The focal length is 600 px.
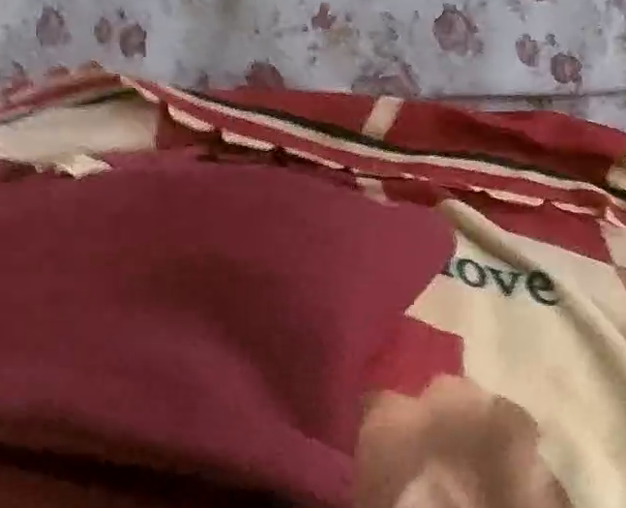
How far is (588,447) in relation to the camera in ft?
0.554

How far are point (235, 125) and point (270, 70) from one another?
0.045 m

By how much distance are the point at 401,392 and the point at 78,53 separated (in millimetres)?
312

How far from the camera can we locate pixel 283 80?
0.345 meters

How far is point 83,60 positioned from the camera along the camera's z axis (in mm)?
362

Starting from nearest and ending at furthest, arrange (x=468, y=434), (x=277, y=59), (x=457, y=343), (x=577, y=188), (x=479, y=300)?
1. (x=468, y=434)
2. (x=457, y=343)
3. (x=479, y=300)
4. (x=577, y=188)
5. (x=277, y=59)

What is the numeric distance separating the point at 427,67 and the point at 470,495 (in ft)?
0.828

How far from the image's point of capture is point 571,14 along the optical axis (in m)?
0.313

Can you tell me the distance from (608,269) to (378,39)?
180 millimetres

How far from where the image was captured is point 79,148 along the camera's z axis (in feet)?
1.131

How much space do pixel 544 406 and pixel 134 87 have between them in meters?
0.281

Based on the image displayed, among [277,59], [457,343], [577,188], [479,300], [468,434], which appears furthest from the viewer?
[277,59]

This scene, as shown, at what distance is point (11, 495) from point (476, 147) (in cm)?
27.5

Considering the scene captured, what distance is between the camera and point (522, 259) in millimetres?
247

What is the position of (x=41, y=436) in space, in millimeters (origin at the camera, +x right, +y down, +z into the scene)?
(-72, 45, 140)

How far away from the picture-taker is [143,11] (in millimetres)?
351

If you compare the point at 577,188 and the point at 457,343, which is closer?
the point at 457,343

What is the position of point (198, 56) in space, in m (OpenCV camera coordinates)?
(-0.069, -0.125, 0.352)

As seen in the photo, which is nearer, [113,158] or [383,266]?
[383,266]

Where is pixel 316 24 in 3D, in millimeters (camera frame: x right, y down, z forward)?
(2, -137, 336)

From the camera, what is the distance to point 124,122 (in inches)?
13.69

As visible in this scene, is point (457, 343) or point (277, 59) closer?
point (457, 343)

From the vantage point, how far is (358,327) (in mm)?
184
